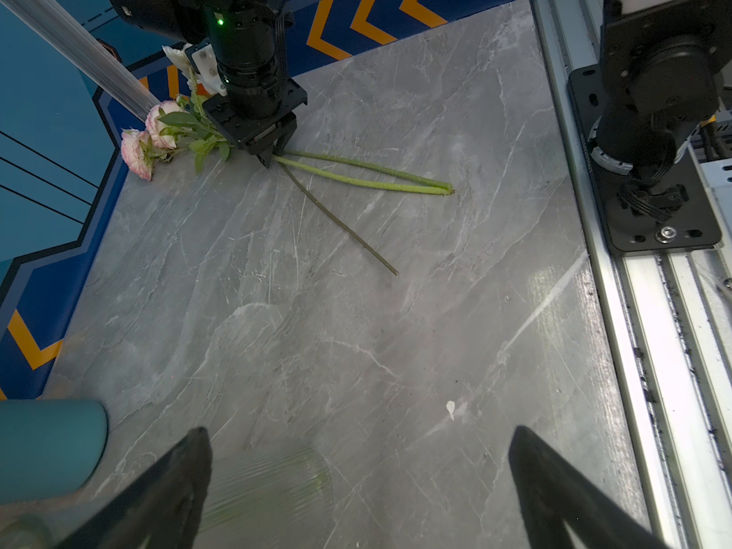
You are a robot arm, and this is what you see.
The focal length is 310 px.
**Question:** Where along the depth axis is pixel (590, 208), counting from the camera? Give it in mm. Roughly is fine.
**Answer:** 284 mm.

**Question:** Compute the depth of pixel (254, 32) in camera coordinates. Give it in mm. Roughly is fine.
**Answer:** 255 mm.

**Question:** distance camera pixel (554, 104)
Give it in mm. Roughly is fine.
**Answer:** 337 mm.

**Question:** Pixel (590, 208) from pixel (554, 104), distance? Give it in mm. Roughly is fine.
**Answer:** 129 mm.

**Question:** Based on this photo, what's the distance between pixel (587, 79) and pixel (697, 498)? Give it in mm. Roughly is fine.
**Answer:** 344 mm.

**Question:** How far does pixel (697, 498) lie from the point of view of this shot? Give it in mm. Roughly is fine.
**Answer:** 207 mm.

